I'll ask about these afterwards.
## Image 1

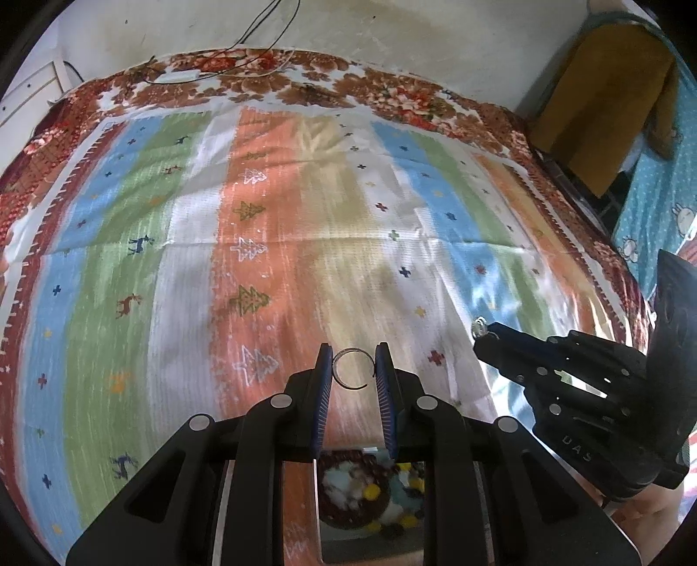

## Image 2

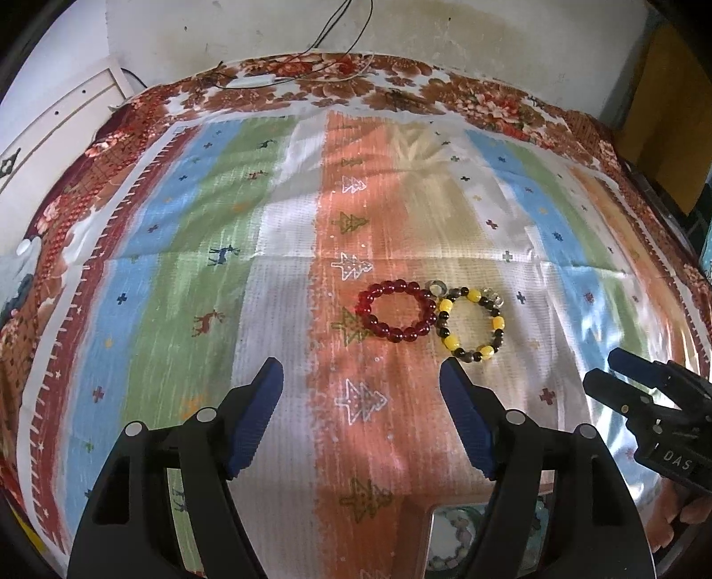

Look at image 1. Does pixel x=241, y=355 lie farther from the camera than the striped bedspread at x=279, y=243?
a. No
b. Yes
a
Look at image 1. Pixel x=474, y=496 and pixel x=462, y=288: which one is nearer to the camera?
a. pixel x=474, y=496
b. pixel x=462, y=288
a
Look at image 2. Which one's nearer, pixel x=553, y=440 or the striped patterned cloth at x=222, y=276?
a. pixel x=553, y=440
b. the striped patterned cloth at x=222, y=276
a
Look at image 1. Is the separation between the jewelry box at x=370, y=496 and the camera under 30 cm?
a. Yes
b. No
a
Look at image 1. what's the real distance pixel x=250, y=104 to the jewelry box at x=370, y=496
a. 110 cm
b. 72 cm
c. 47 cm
b
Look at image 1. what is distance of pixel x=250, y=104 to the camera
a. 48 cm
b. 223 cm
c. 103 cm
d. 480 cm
a
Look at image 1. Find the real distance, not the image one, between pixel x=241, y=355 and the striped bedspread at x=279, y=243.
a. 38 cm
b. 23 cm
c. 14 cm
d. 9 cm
c
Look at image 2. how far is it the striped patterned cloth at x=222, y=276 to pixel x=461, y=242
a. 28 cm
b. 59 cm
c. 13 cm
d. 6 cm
a
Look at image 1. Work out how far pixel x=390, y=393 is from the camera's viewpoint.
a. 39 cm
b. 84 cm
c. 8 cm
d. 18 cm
c
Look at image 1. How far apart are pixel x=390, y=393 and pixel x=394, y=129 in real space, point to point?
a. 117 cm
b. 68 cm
b
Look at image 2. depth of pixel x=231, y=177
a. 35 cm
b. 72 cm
a
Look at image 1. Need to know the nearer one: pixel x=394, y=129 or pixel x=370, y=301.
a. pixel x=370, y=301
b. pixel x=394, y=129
a
